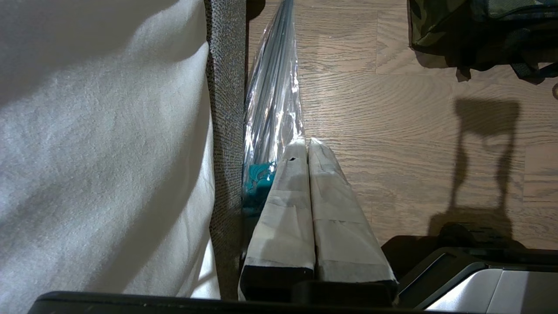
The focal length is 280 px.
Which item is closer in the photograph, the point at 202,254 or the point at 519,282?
the point at 202,254

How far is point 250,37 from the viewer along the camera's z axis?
591 mm

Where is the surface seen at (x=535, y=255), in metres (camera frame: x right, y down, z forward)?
(0.324, 0.121, 0.355)

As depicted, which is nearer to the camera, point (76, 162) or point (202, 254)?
point (76, 162)

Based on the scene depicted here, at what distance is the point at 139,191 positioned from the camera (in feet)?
0.424

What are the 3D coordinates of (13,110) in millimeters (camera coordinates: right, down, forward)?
(-75, -14, 78)

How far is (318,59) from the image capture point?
578mm

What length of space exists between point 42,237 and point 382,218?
580 millimetres

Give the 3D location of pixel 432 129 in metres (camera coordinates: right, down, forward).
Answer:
(0.314, -0.064, 0.574)

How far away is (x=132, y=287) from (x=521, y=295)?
412 millimetres

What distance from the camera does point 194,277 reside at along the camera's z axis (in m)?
0.223

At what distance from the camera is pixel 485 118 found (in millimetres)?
572

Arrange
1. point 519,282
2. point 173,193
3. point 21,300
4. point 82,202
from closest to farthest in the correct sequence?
point 21,300, point 82,202, point 173,193, point 519,282

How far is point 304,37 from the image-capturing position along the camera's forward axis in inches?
22.80

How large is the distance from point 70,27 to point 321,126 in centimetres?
50.8

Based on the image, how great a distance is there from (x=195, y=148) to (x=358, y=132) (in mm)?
433

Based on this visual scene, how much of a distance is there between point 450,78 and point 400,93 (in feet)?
0.348

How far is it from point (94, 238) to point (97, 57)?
7.2 centimetres

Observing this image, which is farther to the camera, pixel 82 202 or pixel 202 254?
pixel 202 254

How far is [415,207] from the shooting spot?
578 millimetres

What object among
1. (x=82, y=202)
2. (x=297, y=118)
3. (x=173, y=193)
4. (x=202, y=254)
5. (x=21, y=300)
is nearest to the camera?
(x=21, y=300)

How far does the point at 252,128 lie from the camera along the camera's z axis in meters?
0.523

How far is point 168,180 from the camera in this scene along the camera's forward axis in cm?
15.9
